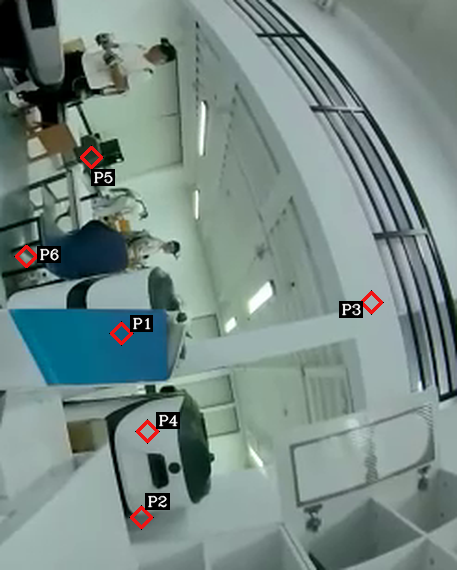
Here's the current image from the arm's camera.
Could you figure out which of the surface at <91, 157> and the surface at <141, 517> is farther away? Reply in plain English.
The surface at <91, 157>, by depth.
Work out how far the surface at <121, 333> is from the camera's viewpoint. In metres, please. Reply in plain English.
It's 0.08 m away.
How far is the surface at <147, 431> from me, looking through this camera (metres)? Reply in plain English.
1.04 m or so.
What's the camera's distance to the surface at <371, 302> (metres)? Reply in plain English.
Its depth is about 2.20 m.
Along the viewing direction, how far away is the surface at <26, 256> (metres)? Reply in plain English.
That's 1.83 m.
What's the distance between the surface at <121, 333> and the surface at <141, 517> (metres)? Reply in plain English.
It's about 1.62 m.
